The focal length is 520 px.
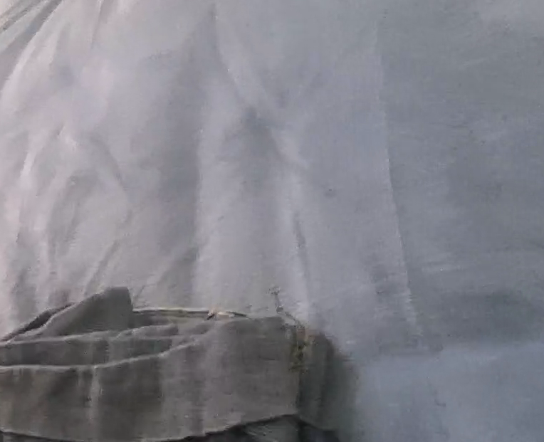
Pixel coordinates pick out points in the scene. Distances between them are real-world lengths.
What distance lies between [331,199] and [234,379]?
3.33 inches

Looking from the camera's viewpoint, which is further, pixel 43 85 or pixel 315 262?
pixel 43 85

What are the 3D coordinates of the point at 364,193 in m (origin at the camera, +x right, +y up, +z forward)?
(0.034, 0.011, 0.200)

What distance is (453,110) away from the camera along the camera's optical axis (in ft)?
0.635

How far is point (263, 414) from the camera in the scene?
14.8cm

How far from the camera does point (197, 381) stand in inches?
6.24

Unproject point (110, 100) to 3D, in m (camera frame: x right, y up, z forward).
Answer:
(-0.113, 0.089, 0.364)

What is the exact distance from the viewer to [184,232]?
25.2 cm

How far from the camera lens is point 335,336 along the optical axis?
0.592 feet

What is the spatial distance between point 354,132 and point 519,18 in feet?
0.287

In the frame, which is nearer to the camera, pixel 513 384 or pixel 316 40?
pixel 513 384

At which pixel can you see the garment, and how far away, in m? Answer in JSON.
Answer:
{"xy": [134, 384], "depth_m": 0.167}

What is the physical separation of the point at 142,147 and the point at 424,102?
0.557ft

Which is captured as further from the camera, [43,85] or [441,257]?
[43,85]

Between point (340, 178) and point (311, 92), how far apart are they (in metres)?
0.054

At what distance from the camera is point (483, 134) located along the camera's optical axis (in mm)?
182

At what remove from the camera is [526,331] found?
142mm

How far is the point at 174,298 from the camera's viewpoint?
0.240m
